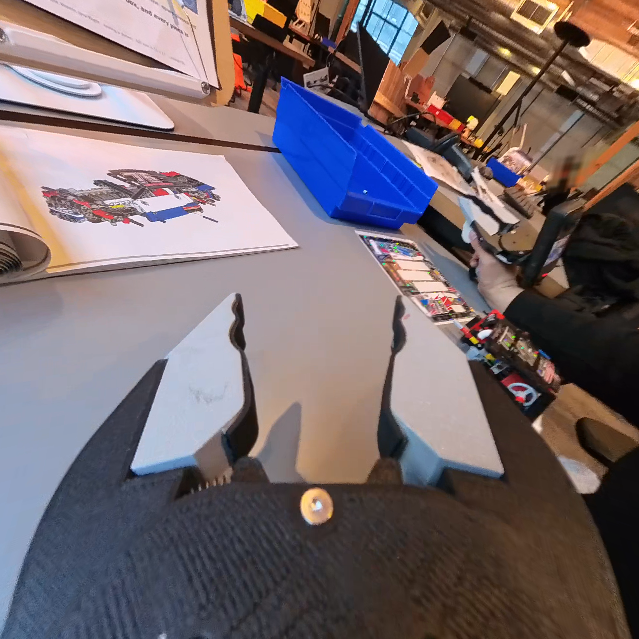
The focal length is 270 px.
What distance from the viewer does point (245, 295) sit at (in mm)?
250

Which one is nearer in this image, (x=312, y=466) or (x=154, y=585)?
(x=154, y=585)

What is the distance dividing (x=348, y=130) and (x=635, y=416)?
2.321ft

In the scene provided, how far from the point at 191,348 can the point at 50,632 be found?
6.5 centimetres

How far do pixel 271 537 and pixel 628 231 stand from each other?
138.5 centimetres

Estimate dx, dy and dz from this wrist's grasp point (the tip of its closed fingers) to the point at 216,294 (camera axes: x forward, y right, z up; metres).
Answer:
(0.083, -0.090, 0.007)

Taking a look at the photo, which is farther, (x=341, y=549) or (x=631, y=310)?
(x=631, y=310)

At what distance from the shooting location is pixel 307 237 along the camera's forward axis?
1.203 feet

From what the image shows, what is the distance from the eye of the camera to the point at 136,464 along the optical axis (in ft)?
0.198

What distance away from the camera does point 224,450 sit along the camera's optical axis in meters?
0.067

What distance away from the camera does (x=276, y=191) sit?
414 mm

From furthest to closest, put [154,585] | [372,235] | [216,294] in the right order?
[372,235] → [216,294] → [154,585]

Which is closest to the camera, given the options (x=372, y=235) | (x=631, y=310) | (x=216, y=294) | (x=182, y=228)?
(x=216, y=294)

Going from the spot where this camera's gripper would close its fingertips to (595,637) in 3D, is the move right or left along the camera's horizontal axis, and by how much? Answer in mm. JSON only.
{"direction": "right", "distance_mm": 41}

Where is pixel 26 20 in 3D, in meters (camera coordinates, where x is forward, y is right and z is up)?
(0.221, -0.241, 0.246)

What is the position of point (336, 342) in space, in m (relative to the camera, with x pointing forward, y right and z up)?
(0.262, 0.017, -0.023)

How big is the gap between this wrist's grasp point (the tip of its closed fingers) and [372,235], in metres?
0.358

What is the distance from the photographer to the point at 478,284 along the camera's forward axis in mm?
512

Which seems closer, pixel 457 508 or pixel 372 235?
pixel 457 508

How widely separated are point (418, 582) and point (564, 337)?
0.512 metres

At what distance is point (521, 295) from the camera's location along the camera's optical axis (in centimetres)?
45.5

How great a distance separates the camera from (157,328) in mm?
191

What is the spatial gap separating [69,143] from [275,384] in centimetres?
31.8

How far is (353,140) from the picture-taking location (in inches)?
24.74

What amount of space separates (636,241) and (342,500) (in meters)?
1.384

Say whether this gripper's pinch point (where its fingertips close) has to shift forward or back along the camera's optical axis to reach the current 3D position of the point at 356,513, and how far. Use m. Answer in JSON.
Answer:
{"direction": "back", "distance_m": 0.103}

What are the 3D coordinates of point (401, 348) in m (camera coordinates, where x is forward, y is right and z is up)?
(0.095, 0.029, -0.010)
